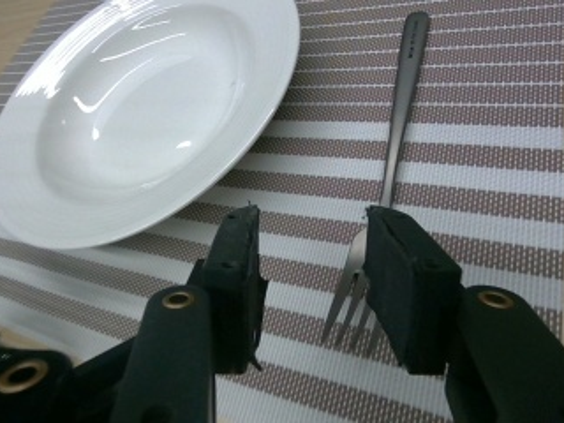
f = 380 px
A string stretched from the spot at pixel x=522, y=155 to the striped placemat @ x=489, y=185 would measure 20 mm.
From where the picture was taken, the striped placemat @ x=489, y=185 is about 162 mm away.
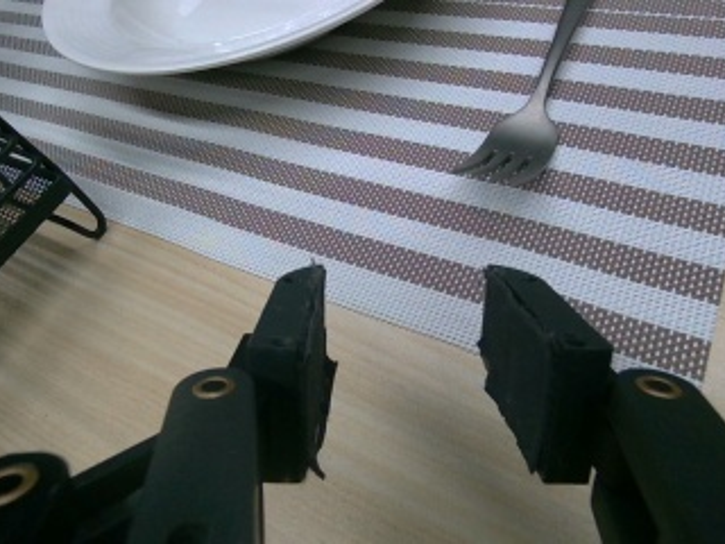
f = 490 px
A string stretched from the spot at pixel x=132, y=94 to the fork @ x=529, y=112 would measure 188 mm.
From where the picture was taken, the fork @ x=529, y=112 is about 176 mm away.
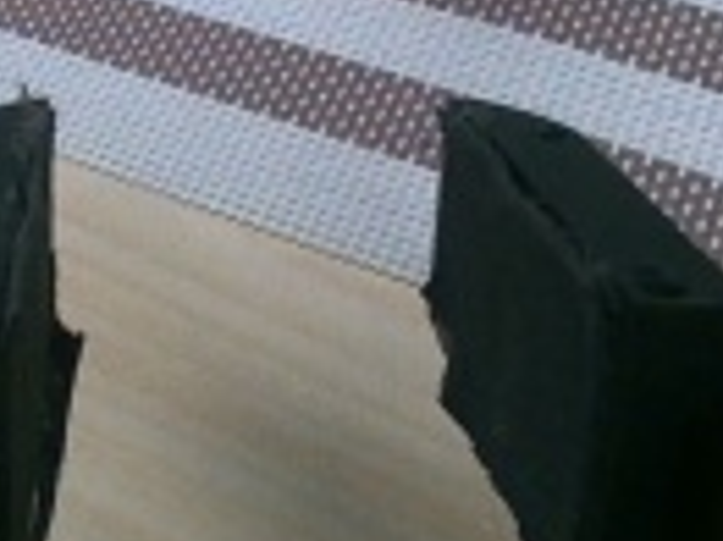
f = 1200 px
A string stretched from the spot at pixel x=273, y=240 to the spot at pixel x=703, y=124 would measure 52 mm.
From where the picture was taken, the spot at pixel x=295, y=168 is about 148 mm away.
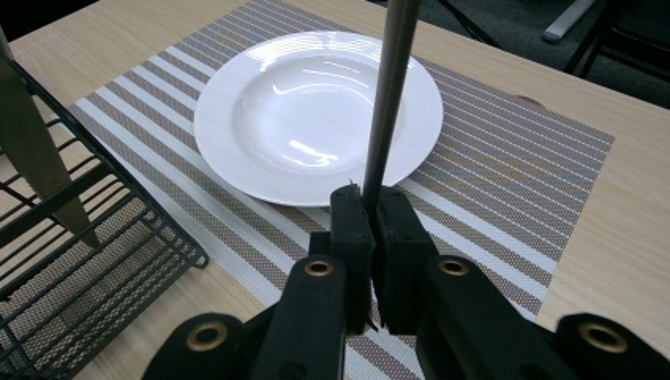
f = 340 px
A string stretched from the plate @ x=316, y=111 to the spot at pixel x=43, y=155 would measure 208 mm.
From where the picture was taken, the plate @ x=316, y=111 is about 326 mm away.
